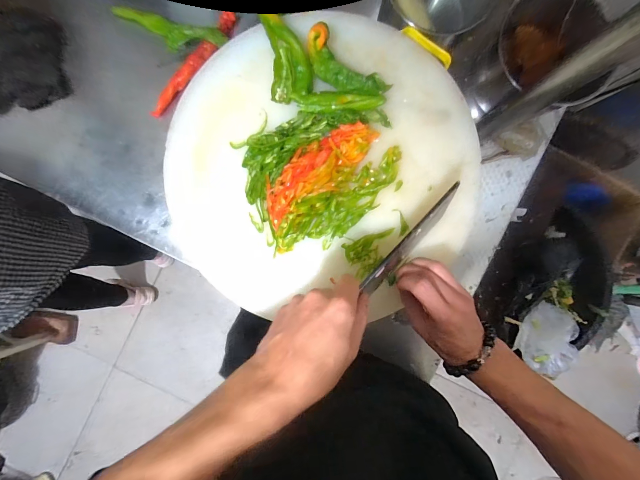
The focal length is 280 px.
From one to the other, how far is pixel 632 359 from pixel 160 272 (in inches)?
87.11

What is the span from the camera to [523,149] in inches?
19.59

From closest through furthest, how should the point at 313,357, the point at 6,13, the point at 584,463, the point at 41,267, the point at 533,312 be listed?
the point at 313,357
the point at 584,463
the point at 6,13
the point at 41,267
the point at 533,312

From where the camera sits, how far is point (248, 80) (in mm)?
378

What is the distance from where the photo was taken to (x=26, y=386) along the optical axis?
123.6 centimetres

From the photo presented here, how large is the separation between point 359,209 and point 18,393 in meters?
1.707

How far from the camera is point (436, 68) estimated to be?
0.374 metres

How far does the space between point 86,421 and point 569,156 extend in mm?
2077

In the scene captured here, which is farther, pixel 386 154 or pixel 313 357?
pixel 386 154

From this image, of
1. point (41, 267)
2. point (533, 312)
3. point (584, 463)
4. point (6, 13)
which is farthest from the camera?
point (533, 312)

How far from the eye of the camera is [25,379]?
123.3 centimetres

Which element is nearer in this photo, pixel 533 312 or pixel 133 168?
pixel 133 168

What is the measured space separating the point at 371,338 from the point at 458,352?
278 millimetres

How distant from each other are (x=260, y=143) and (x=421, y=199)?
8.75 inches

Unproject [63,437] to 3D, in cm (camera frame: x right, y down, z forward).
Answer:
(-115.7, 89.0, 128.2)

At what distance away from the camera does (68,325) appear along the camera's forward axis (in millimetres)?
1238

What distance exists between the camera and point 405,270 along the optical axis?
341mm

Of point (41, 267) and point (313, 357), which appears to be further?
point (41, 267)

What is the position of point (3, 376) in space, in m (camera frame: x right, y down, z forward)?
(-1.197, 0.517, 1.075)

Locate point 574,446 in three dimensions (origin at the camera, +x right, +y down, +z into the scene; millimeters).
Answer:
(242, 196, 270)

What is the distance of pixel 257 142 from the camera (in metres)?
0.356

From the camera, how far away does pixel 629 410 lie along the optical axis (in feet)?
4.375

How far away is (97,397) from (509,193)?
5.701 feet
